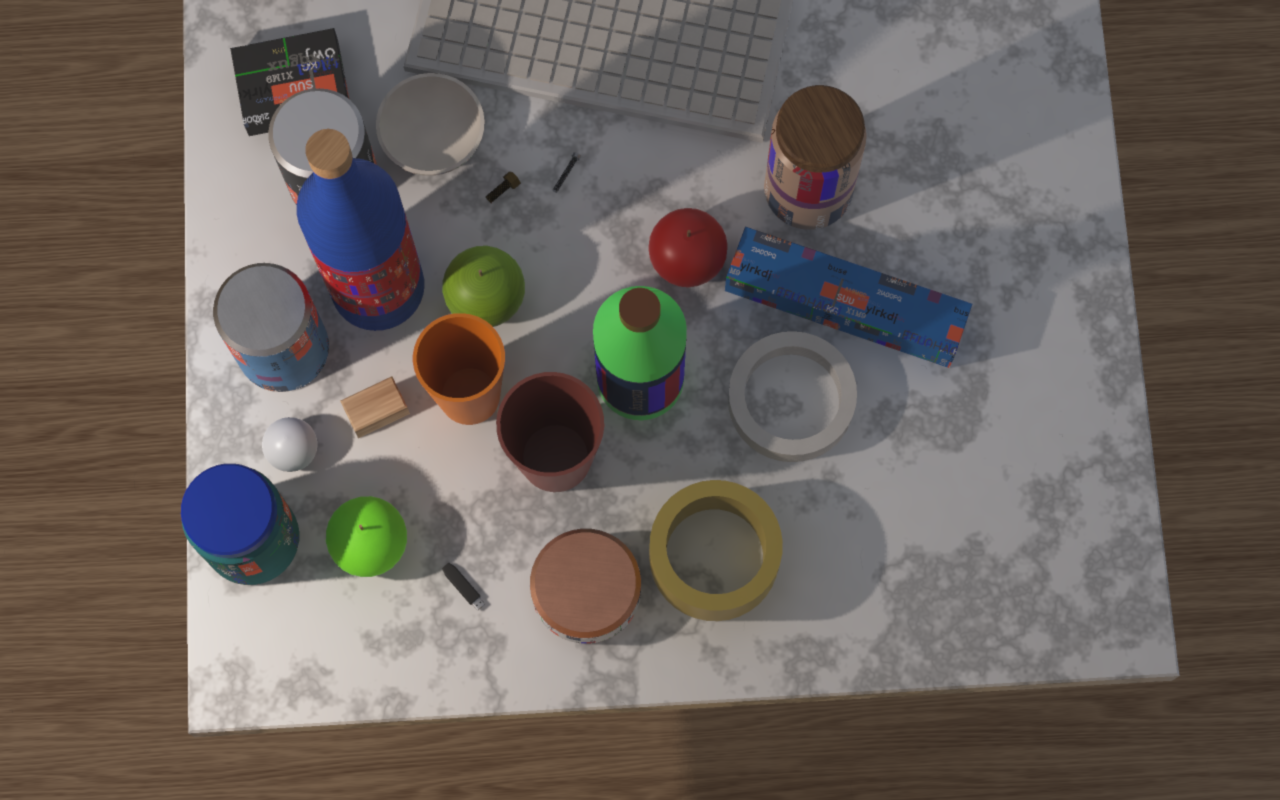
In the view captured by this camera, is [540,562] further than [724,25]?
No

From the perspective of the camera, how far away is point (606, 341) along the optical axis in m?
1.69

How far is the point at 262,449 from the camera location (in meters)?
1.80

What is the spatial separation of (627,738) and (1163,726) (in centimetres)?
57.3

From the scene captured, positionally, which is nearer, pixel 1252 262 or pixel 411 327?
pixel 411 327

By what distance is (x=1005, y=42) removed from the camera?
6.267ft

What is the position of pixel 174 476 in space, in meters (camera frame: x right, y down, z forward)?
(-0.513, 0.084, 2.543)

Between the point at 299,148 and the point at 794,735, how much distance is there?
0.98 meters

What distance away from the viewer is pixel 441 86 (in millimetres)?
1881

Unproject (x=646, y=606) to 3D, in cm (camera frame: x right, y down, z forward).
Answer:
(0.5, 16.0, 178.9)

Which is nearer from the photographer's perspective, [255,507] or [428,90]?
[255,507]

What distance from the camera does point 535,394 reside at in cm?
175.5

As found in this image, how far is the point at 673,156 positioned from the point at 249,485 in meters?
0.45

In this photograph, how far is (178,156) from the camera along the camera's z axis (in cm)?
264.0

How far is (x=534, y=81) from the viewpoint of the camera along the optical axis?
1887mm

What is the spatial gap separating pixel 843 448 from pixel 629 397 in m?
0.18

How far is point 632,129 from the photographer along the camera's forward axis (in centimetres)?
189.1
